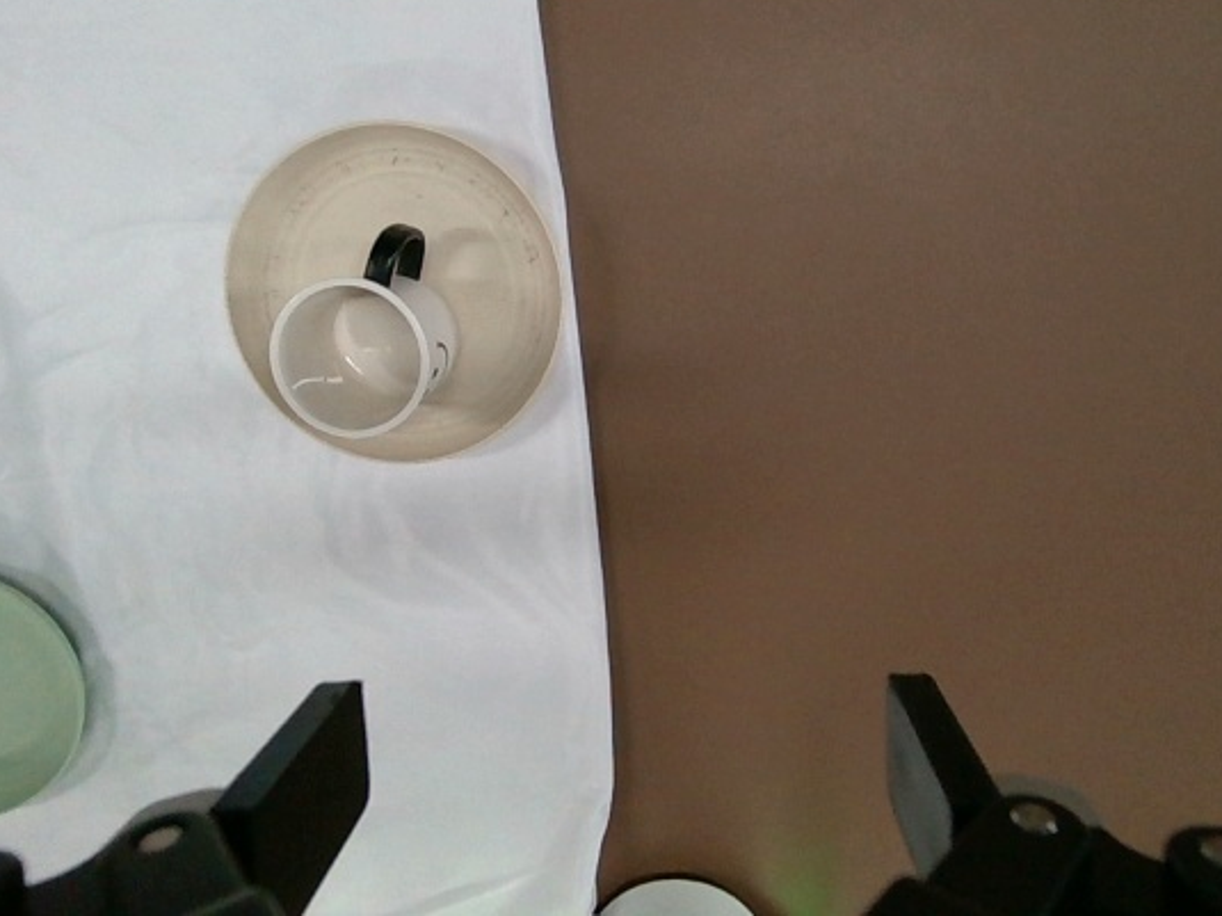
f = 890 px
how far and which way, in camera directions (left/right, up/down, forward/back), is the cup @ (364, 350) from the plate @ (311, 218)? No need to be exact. Right 0.03 m, down 0.09 m, forward 0.01 m
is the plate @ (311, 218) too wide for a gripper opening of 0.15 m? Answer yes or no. Yes
